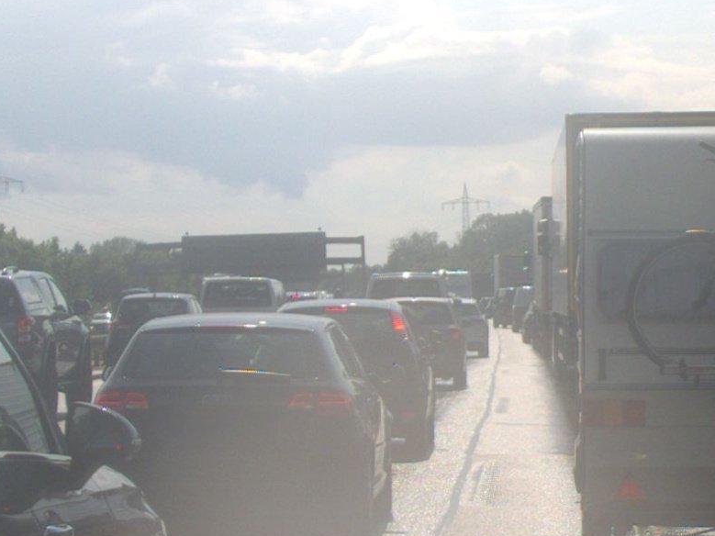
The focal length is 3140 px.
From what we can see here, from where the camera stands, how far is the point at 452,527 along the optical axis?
20092 millimetres

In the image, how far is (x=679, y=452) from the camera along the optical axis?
15.8 m

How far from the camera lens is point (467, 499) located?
22.9 metres

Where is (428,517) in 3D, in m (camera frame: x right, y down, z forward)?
(0.47, 1.65, 20.94)

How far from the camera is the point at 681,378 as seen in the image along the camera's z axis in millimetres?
15798

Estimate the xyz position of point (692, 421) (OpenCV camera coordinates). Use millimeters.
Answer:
(1685, 770, 15810)

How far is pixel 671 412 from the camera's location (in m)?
15.7

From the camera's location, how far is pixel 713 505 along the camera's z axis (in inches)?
627

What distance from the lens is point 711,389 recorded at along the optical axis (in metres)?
15.8

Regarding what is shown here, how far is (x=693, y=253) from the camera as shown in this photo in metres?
15.6

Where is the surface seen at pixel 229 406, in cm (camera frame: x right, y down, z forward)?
(-75, 80, 1834)

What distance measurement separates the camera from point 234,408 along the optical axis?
1820cm
